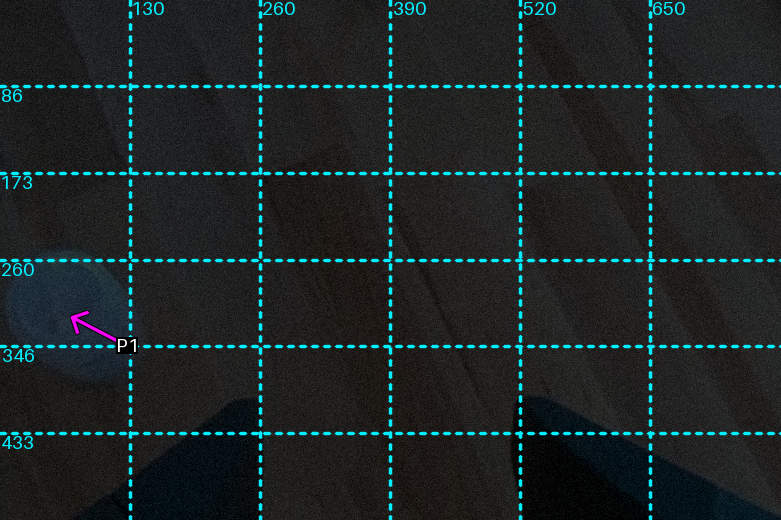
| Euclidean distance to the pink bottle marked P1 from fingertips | 5.4 in |
